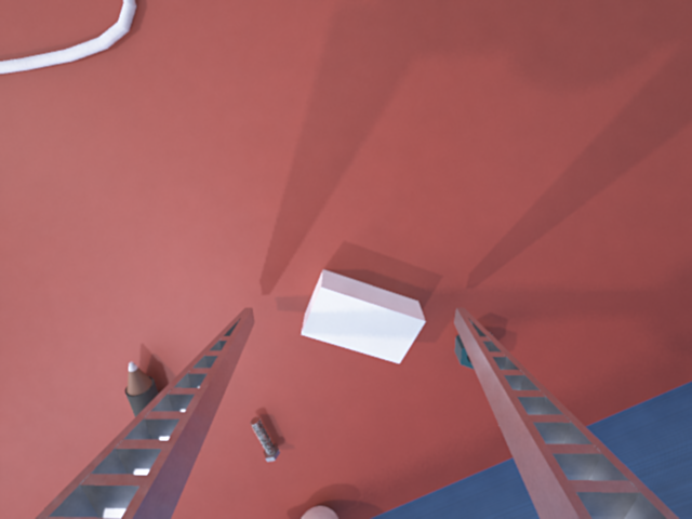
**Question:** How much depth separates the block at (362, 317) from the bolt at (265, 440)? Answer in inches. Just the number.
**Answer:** 2.2

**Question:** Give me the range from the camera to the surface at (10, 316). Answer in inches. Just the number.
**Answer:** 6.6

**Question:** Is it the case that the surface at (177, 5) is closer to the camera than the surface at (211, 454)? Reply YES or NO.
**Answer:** YES.

